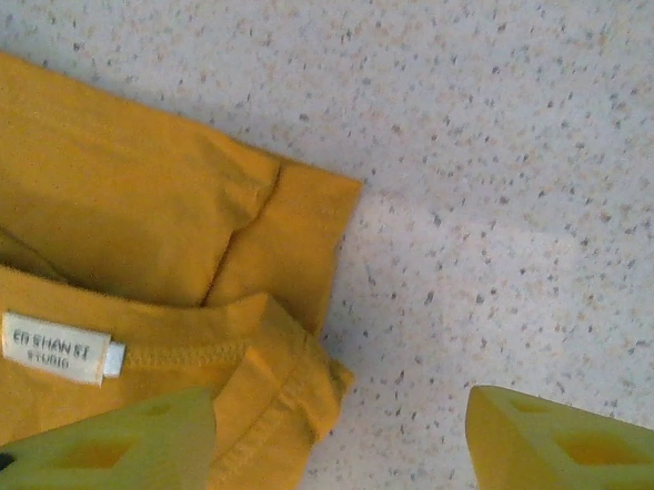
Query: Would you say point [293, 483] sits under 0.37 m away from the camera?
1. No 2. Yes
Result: 2. Yes
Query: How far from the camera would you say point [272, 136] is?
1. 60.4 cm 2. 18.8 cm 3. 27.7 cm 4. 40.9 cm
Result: 2. 18.8 cm
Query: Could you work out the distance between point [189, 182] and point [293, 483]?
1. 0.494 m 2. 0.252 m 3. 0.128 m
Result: 3. 0.128 m
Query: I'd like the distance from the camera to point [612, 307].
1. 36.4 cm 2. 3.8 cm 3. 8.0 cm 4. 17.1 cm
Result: 4. 17.1 cm
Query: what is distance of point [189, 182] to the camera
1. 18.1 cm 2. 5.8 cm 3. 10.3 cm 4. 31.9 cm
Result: 1. 18.1 cm
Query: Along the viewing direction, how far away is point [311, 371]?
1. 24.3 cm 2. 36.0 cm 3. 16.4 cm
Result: 3. 16.4 cm
